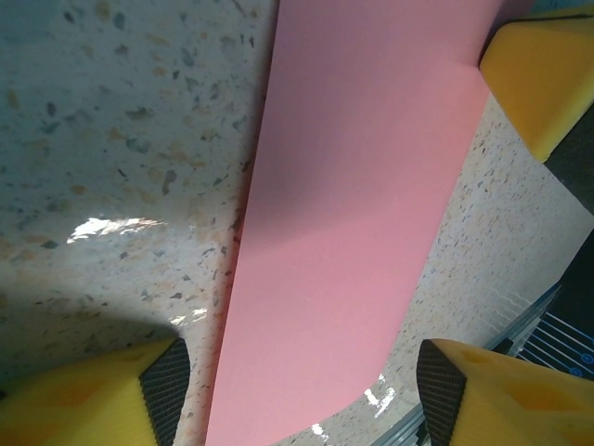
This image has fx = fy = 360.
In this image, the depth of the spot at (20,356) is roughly 0.07m.
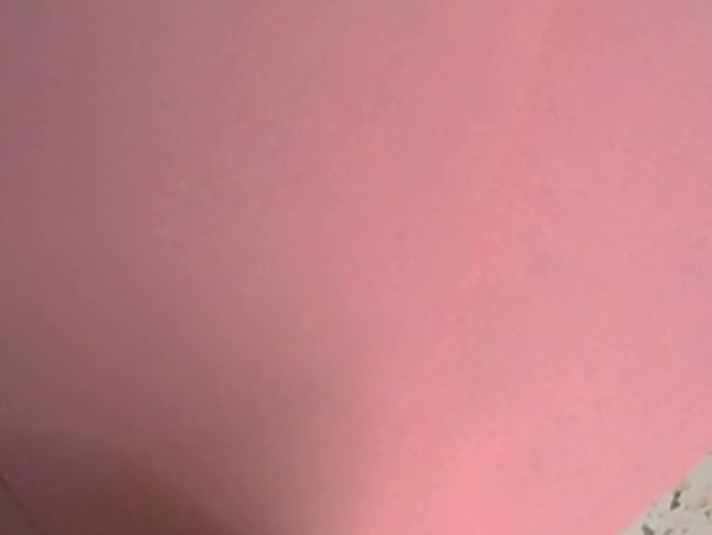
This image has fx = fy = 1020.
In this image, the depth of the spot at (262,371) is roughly 0.09m.
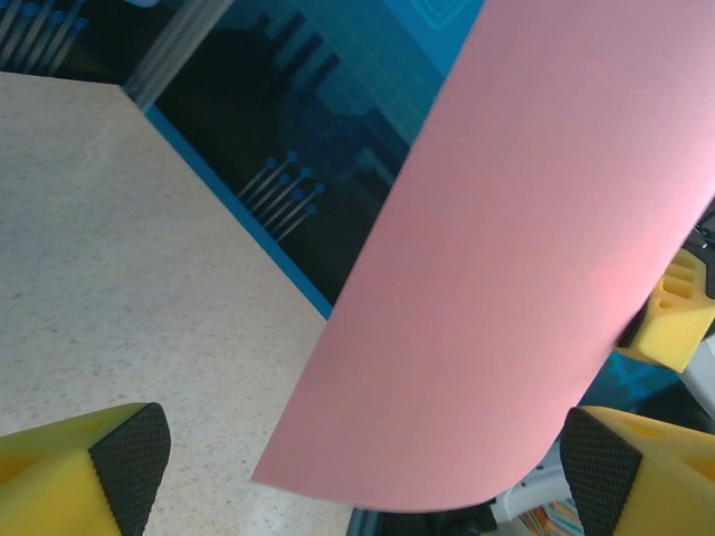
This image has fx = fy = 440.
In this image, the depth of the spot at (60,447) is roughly 0.07m.
